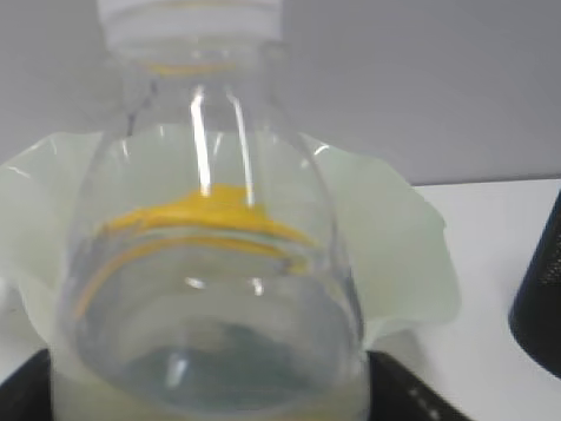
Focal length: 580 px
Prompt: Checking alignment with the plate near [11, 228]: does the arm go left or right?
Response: left

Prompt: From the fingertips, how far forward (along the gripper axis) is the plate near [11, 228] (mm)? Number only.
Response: 143

